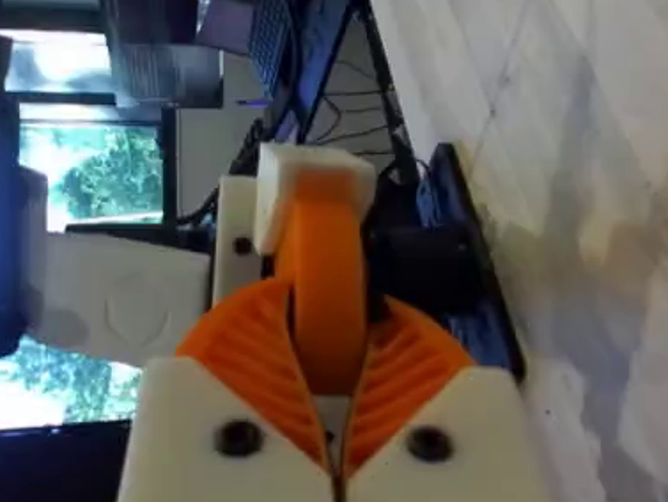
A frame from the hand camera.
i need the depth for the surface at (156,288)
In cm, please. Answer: around 28.7 cm
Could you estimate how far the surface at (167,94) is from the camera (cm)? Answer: around 225.3 cm
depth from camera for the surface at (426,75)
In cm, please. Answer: around 56.1 cm
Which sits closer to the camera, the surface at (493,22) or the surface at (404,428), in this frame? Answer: the surface at (404,428)
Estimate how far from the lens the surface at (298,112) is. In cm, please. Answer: around 119.8 cm
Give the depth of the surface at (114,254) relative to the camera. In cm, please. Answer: around 29.4 cm
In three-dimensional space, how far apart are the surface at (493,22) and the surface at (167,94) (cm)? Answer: around 198.0 cm
